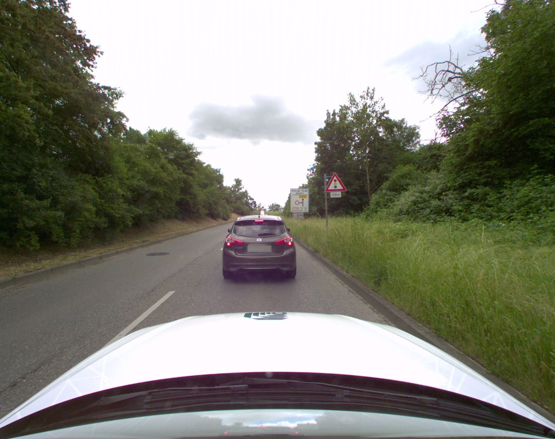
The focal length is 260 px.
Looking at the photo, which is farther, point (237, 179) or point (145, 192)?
point (237, 179)

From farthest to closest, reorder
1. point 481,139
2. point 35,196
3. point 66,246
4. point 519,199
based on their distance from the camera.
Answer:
point 481,139, point 519,199, point 66,246, point 35,196

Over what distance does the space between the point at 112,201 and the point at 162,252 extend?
3.56 meters

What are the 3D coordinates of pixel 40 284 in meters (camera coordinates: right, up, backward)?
(-5.26, -1.41, -5.52)

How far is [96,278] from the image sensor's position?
6064mm

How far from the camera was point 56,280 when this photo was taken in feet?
19.4

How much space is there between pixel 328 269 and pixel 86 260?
23.9ft

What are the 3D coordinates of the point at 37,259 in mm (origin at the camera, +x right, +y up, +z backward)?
(-7379, -1227, -7626)

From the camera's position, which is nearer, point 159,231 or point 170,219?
point 159,231

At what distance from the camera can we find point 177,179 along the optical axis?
1669cm

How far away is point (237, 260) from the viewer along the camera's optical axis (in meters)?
5.82

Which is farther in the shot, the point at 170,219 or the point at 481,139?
the point at 170,219

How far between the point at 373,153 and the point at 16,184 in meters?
30.6

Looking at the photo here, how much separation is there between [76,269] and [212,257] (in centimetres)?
399

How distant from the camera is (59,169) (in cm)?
921

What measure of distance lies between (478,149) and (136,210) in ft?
57.0

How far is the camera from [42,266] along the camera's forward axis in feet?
21.2

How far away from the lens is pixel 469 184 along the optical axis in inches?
531

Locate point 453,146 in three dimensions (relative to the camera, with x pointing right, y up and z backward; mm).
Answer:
(9729, 4023, -15139)

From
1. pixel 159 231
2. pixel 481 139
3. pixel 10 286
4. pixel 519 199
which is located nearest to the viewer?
pixel 10 286

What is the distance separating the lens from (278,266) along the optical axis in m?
5.93

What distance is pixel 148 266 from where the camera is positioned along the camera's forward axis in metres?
7.59

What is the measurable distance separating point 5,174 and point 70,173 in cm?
323
